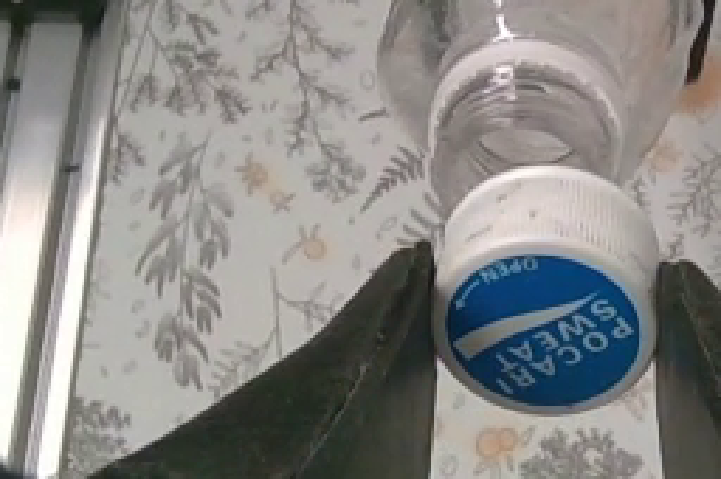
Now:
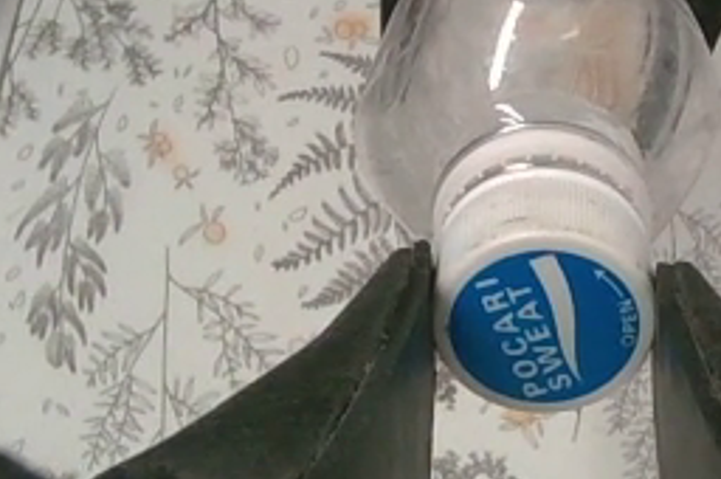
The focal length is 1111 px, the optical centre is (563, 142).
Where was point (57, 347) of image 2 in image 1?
[183, 368]
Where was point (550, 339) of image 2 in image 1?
moved
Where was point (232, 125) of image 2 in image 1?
[319, 149]
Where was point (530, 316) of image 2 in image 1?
moved
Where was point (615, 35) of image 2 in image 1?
out of view
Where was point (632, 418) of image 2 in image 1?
out of view
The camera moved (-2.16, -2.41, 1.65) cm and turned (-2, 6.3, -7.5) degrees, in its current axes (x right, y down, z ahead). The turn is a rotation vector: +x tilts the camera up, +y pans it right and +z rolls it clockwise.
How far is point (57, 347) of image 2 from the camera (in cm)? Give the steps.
Match in image 1: (183, 368)
Lens distortion: small
Without the rotation = (183, 368) rotated by (2, -6.3, 7.5) degrees = (18, 276)
Disparity in y = 276 - 347 = -71 px
Pixels from centre = 276 - 142 = 134 px
Depth = (focal length · move down - pixels from centre · move ahead) / disparity = (1111 · (-2.41) - 134 · 1.65) / (-71) = (-2677.51 - 221.1) / (-71) = -2898.61 / (-71) = 40.8 cm
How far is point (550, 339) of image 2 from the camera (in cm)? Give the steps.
Match in image 1: it moved, so can't triangulate
Estimated depth ≈ 14.3 cm
